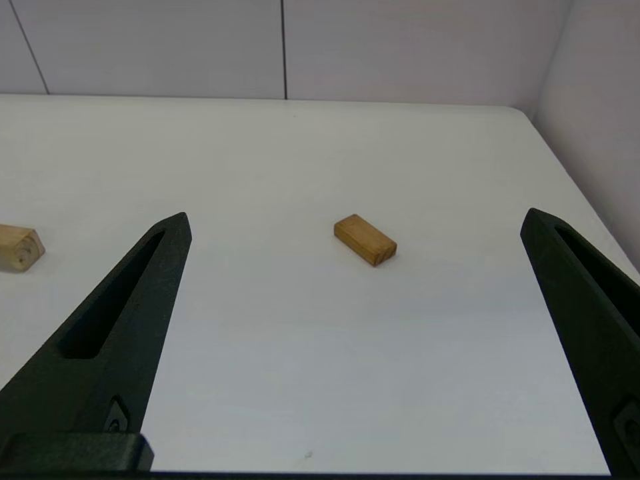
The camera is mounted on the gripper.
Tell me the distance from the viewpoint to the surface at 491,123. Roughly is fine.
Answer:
about 68 cm
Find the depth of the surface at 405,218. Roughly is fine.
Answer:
about 49 cm
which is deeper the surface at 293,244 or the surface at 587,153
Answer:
the surface at 587,153
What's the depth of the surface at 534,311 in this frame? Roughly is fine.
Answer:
about 39 cm
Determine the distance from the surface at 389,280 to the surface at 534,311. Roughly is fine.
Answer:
about 13 cm
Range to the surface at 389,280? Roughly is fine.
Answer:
about 42 cm
